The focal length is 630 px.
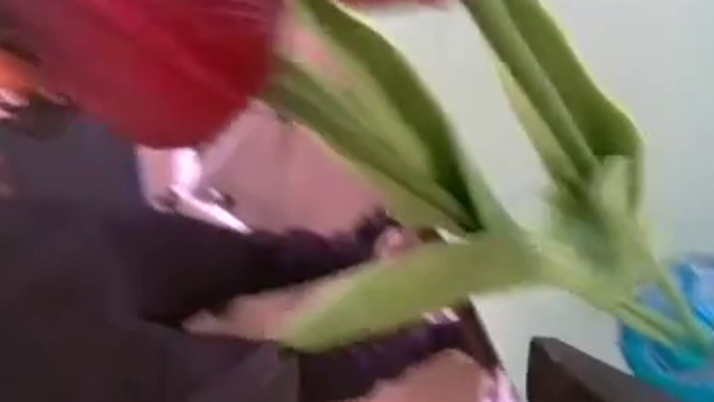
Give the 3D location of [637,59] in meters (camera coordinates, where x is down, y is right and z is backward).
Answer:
(-0.075, 0.150, -0.341)

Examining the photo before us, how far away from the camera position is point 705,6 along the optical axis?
0.320 metres

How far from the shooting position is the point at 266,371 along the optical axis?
3.39 inches

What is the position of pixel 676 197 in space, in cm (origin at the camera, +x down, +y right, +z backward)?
(-0.2, 16.5, -32.2)

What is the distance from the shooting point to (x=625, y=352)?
30.6 cm

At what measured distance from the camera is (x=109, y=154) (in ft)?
4.447

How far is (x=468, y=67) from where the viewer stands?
41.1 centimetres

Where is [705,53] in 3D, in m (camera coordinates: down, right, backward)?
(-0.073, 0.175, -0.318)

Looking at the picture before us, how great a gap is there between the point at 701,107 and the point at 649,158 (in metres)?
0.034

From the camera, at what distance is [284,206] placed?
1795 millimetres

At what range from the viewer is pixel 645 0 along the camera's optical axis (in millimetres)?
340

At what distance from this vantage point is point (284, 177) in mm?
1798

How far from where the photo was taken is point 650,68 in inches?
13.21
